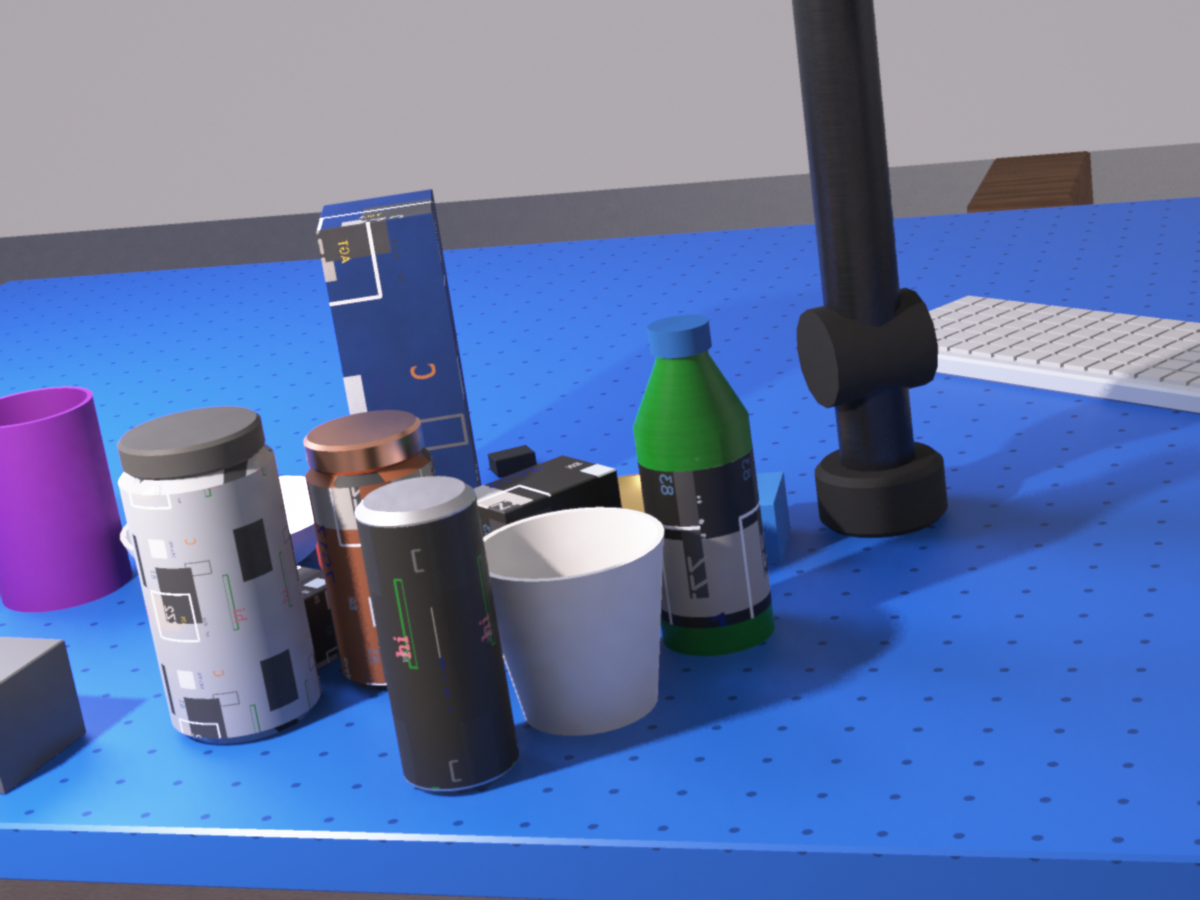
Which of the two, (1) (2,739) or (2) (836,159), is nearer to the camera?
(1) (2,739)

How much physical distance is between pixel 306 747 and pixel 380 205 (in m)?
0.37

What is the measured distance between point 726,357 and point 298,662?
0.60m

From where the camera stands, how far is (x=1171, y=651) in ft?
3.13

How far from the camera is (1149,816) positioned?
2.678ft

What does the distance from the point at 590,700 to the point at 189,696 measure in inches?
7.78

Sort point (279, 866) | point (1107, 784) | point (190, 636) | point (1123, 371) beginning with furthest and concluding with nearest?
point (1123, 371)
point (190, 636)
point (279, 866)
point (1107, 784)

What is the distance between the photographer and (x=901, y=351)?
3.662 ft

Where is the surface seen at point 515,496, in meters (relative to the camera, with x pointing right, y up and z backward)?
(-0.042, -0.023, -1.028)

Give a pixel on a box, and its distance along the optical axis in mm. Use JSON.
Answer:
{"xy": [398, 320], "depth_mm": 1190}

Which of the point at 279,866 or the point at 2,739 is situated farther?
the point at 2,739

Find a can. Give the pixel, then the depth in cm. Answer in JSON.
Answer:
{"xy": [438, 633], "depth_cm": 89.0}

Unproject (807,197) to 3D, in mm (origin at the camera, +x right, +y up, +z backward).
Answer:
(533, 649, -5323)

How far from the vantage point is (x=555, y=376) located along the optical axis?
1.54m

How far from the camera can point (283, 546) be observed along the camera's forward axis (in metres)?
0.99

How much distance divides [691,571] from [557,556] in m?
0.07

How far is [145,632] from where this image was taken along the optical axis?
1.16 metres

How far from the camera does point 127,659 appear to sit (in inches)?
44.28

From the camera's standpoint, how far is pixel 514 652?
95.0cm
